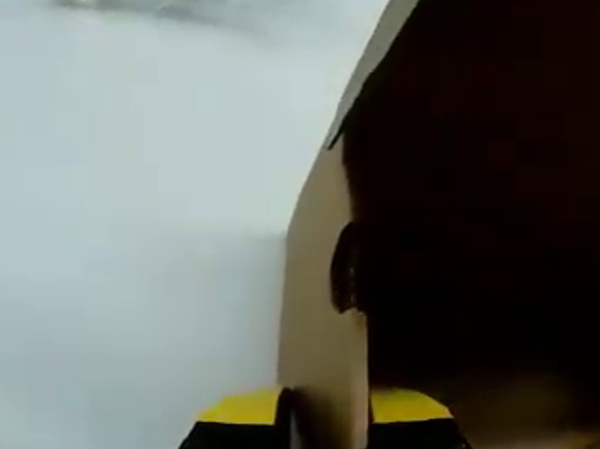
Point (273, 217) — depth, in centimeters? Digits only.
21.0
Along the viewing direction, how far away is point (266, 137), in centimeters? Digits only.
25.3
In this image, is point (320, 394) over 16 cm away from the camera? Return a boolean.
false
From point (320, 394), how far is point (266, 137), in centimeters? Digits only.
19.5
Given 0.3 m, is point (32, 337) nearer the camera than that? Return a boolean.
true
